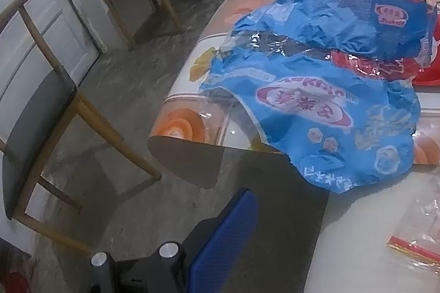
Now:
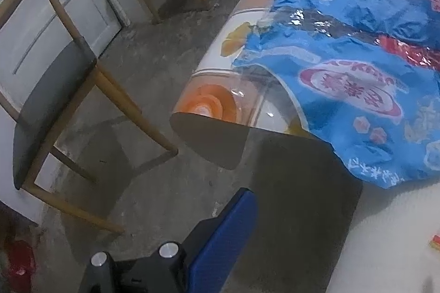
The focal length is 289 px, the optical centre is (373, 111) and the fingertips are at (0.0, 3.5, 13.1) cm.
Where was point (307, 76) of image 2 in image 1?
[263, 94]
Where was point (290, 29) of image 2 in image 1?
[248, 51]
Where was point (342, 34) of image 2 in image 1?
[295, 52]
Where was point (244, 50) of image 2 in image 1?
[209, 74]
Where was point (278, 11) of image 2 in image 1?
[239, 35]
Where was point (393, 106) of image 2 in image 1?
[342, 116]
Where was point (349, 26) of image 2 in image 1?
[302, 44]
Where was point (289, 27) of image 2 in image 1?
[248, 50]
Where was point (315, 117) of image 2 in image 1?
[273, 131]
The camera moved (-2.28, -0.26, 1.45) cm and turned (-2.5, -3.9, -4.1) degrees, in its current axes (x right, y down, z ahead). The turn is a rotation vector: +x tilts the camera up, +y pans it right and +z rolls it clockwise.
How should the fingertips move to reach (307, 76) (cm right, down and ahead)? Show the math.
Same point in image 1: (263, 94)
Lens distortion: too large to triangulate
Estimated depth ≈ 21.6 cm
Right of the camera = (x − centre x) × depth / focal length = (307 − 373) × 21.6 / 289 = -4.9 cm
Down from the camera = (y − centre y) × depth / focal length = (76 − 111) × 21.6 / 289 = -2.6 cm
Offset = (right, down, depth) − fingertips = (-4.9, -2.6, 21.6) − (0.0, 3.5, 13.1) = (-4.9, -6.1, 8.5) cm
Would closing now pinch that exact spot? no
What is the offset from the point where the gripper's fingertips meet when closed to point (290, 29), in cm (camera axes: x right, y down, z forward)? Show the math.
Same point in image 1: (248, 51)
Lens distortion: too large to triangulate
Estimated depth ≈ 24.5 cm
Right of the camera ≈ -7.5 cm
Down from the camera ≈ -7.4 cm
Offset = (right, down, depth) − fingertips = (-7.5, -7.4, 24.5) − (0.0, 3.5, 13.1) = (-7.5, -10.9, 11.4) cm
Would closing now pinch that exact spot? no
